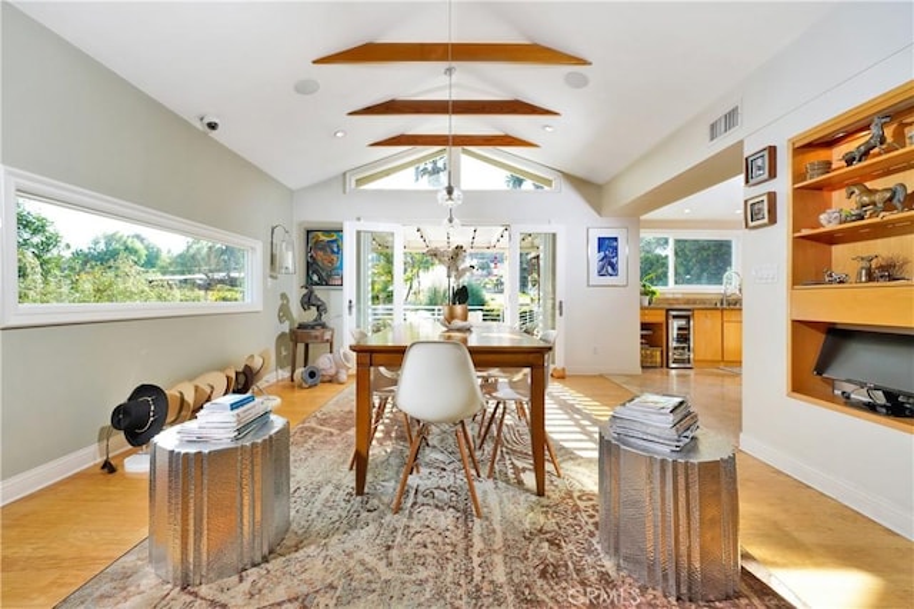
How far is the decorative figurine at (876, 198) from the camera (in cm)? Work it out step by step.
Edge pixels: (846, 196), (907, 195)
Real span ≈ 29.8 cm
Span in pixels = √((907 − 846)² + (196 − 195)²) = 61 px
Focal length ≈ 420 px
Distance from the camera = focal length × real span / span in pixels = 420 × 29.8 / 61 = 205.2 cm
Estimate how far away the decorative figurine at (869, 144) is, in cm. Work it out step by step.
Edge pixels: (889, 116), (846, 166)
Real span ≈ 32.1 cm
Span in pixels = √((889 − 846)² + (166 − 116)²) = 66 px
Distance from the camera = focal length × real span / span in pixels = 420 × 32.1 / 66 = 204.3 cm
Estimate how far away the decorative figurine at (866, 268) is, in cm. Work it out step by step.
Edge pixels: (866, 254), (866, 282)
Real span ≈ 14.6 cm
Span in pixels = 282 − 254 = 28 px
Distance from the camera = focal length × real span / span in pixels = 420 × 14.6 / 28 = 219.0 cm
